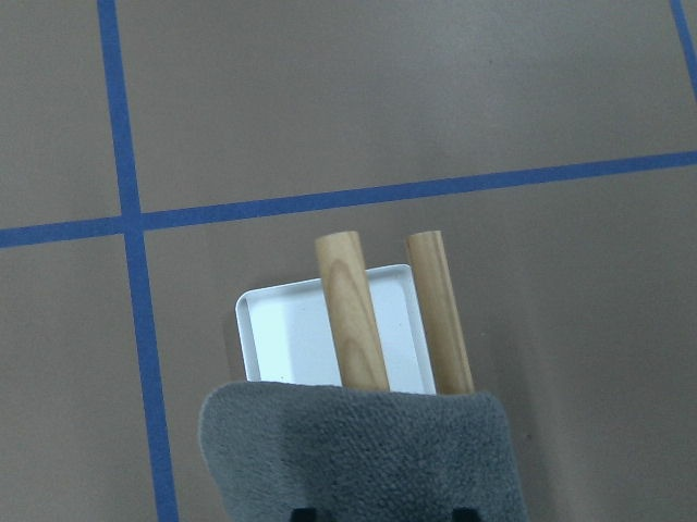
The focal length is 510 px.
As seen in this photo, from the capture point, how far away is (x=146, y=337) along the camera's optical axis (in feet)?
0.883

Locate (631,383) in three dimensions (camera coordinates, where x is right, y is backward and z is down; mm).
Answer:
(179, -321, 76)

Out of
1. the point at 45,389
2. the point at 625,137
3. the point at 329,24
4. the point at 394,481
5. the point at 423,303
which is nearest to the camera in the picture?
the point at 394,481

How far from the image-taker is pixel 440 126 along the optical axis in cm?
32.4

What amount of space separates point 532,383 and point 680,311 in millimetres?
120

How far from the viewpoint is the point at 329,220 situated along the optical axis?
0.983 feet

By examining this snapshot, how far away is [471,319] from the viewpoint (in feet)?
1.006

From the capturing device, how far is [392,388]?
0.944 feet

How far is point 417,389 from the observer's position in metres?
0.290

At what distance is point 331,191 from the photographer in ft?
0.992

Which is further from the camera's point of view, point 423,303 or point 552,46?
point 552,46

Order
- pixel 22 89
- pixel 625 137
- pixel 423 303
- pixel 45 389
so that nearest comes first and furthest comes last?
1. pixel 423 303
2. pixel 45 389
3. pixel 22 89
4. pixel 625 137

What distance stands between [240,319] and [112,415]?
3.16 inches

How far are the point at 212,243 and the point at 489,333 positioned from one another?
172 millimetres

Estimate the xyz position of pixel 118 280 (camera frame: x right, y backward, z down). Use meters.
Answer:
(-0.124, -0.271, 0.009)

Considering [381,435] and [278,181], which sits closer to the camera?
[381,435]

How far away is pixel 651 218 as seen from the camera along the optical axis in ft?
1.128

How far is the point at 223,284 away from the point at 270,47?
148mm

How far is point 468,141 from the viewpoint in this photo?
32.6cm

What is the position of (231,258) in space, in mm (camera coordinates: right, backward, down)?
(-66, -285, -3)

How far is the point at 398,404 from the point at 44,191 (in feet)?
0.752

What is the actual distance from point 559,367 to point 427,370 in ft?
0.285

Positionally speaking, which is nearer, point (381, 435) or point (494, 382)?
point (381, 435)
